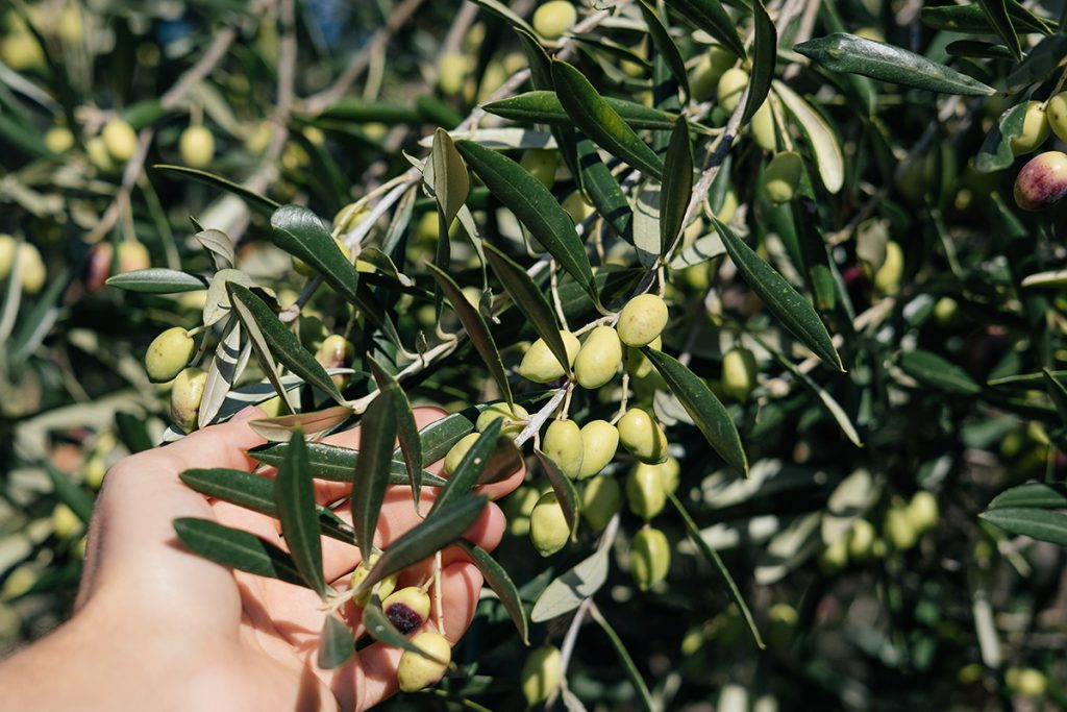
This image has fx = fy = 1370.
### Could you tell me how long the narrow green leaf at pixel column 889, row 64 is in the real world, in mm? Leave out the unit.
66

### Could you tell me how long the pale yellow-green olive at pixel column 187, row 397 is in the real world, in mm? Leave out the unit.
21

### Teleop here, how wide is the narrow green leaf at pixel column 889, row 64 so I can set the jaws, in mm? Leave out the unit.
11

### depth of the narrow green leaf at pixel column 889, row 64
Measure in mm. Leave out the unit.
441

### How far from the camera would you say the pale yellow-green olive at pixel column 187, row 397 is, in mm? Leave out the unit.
456

